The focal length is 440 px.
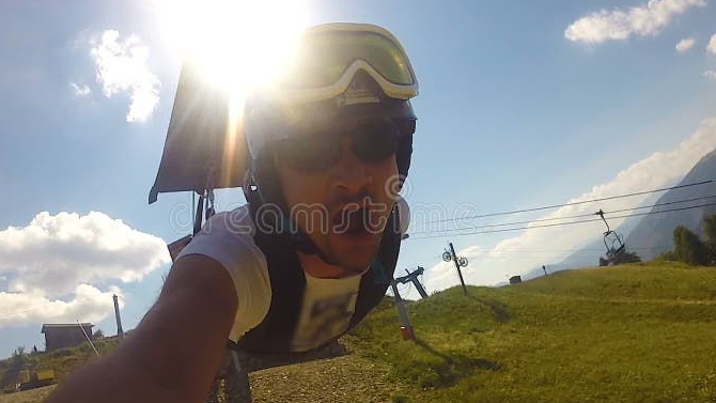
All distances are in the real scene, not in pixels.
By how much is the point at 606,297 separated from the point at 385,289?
34.1 meters

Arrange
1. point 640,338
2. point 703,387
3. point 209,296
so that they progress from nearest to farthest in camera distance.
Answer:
point 209,296 < point 703,387 < point 640,338

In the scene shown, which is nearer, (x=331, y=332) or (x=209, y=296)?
(x=209, y=296)

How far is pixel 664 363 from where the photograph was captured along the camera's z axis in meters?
15.8

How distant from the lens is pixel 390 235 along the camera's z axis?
3.01m

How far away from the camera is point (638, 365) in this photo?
52.4 ft

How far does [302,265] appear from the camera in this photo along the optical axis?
2.35m

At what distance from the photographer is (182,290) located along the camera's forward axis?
4.92 feet

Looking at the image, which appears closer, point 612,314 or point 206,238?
point 206,238

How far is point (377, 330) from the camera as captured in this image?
2589cm

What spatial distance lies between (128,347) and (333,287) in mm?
1458

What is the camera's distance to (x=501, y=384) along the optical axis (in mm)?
15340

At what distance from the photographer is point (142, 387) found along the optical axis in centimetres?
104

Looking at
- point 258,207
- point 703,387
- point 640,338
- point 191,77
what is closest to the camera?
point 258,207

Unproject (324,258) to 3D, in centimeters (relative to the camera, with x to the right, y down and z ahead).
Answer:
(-17, 28, 214)

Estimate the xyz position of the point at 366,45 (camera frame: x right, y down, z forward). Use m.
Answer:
(0.04, -0.85, 2.39)

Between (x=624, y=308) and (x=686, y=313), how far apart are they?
2810mm

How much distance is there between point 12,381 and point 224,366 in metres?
20.5

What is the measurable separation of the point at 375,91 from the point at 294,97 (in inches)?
17.7

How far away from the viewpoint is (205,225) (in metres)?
2.26

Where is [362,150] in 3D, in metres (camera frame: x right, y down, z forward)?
(0.02, -0.24, 2.04)

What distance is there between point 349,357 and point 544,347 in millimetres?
8794

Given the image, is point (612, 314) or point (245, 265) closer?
point (245, 265)
